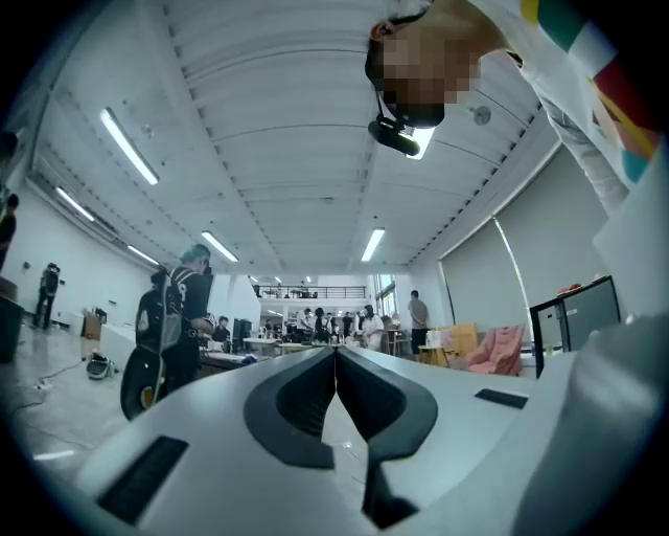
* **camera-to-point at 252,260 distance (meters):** 4.12
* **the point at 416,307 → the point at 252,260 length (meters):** 4.52
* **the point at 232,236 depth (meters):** 3.03
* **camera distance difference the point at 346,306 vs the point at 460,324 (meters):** 2.04
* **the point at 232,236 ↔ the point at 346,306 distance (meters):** 3.65
